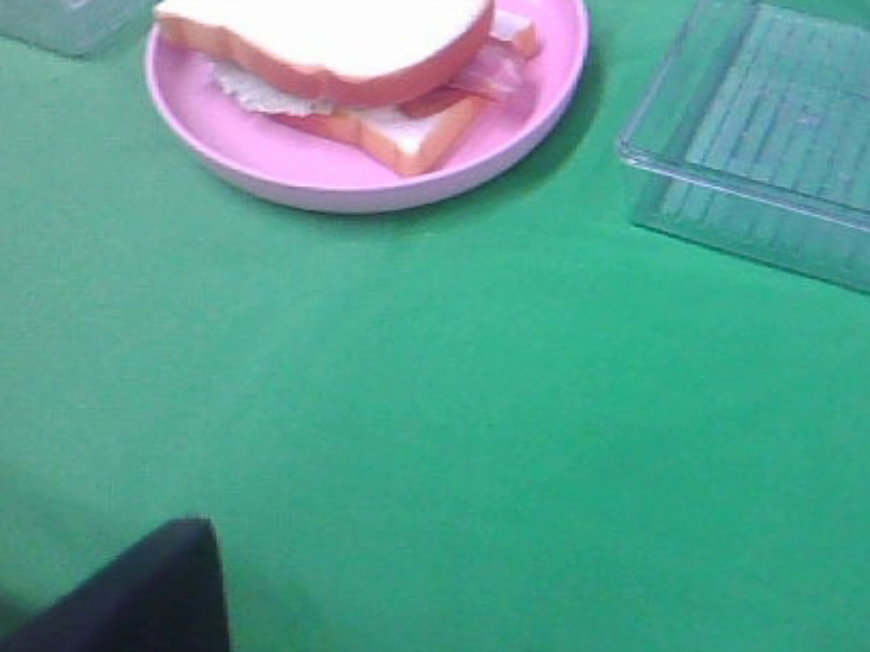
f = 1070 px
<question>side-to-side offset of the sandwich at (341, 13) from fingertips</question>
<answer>3.6 inches left.</answer>
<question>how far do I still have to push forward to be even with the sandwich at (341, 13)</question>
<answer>15.5 inches.</answer>
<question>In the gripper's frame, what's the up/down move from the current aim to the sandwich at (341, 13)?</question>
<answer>0.9 inches up.</answer>
